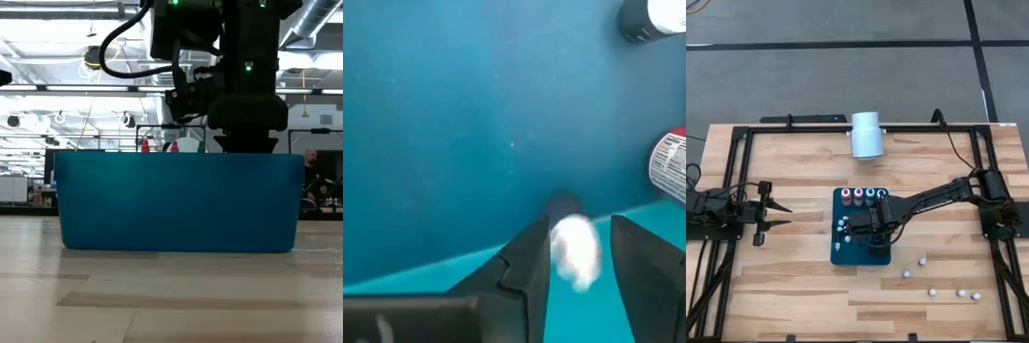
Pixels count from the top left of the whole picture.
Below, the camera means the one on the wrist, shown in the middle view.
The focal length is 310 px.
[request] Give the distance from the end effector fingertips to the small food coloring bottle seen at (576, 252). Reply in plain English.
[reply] The distance from the fingertips to the small food coloring bottle seen at (576, 252) is 1.0 centimetres.
